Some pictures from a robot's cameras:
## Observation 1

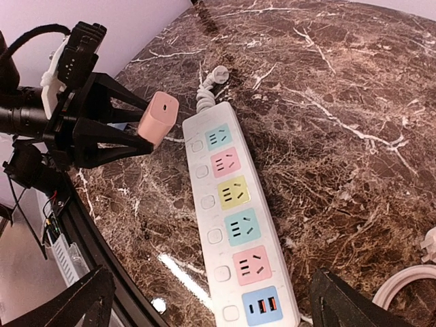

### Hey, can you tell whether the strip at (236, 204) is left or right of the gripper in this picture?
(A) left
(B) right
(B) right

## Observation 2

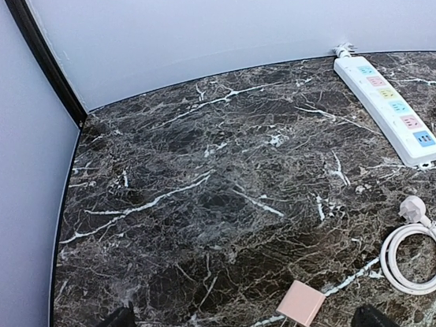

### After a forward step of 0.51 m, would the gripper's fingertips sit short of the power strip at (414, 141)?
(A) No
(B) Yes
(A) No

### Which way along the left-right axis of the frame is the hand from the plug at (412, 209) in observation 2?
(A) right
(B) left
(B) left

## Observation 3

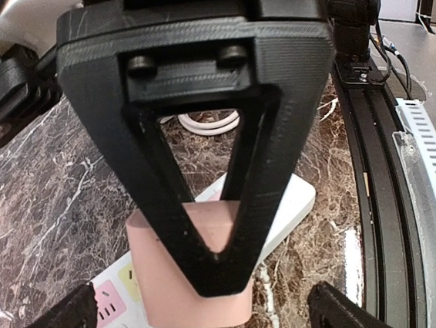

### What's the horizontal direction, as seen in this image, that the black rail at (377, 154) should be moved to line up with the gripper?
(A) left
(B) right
(A) left

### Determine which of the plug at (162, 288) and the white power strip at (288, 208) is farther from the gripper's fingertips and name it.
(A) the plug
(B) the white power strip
(B) the white power strip

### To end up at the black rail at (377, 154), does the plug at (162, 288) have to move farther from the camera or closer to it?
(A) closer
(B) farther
(B) farther

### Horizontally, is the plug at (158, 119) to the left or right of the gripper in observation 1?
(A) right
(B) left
(B) left

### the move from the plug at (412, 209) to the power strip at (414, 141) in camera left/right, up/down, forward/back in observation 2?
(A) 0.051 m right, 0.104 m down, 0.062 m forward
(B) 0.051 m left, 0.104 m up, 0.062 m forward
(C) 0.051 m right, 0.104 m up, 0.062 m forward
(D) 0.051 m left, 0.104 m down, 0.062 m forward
(C) 0.051 m right, 0.104 m up, 0.062 m forward

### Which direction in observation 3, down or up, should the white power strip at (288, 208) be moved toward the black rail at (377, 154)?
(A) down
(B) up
(B) up

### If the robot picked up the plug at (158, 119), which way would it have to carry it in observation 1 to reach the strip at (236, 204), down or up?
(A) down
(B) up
(A) down

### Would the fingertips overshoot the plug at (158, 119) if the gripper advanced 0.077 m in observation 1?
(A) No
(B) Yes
(A) No

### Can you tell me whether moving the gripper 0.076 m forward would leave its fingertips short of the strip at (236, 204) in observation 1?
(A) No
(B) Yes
(B) Yes

